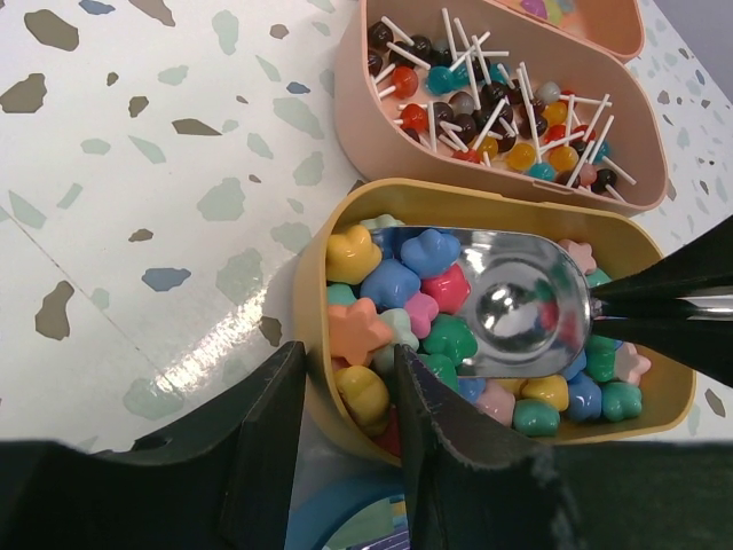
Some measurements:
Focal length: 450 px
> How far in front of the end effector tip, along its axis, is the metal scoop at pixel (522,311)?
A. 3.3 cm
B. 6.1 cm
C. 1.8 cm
A. 3.3 cm
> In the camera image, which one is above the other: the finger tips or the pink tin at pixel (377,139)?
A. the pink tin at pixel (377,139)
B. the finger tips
A. the pink tin at pixel (377,139)
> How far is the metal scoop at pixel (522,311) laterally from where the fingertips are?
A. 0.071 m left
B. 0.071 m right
B. 0.071 m right
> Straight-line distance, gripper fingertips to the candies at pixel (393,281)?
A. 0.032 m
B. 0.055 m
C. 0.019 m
A. 0.032 m
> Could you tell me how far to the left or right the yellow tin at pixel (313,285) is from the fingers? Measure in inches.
0.4 in left
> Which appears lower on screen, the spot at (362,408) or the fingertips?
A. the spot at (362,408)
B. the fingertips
A. the spot at (362,408)
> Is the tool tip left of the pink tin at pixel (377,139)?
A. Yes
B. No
A. Yes
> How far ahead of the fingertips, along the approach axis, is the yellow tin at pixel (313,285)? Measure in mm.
14 mm
